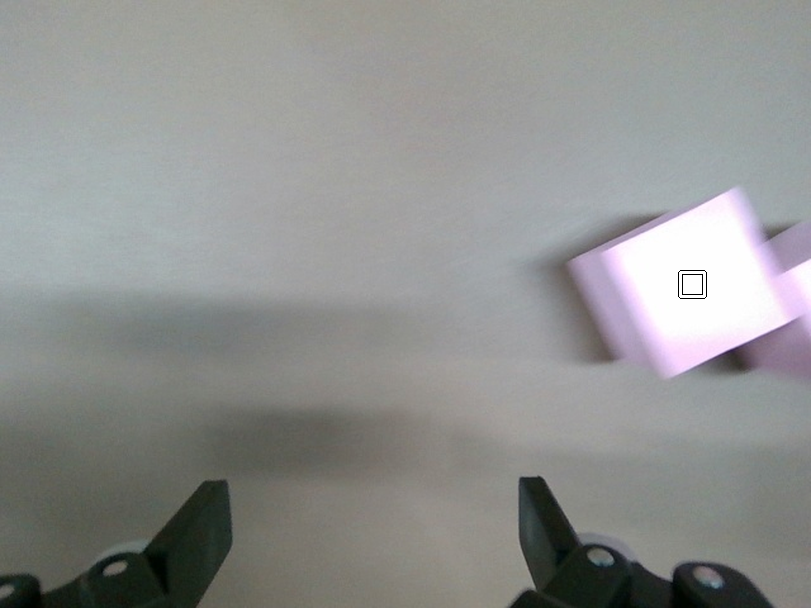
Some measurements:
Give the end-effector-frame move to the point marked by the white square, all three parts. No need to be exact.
5in to the right, then 2in up, then 2in forward.
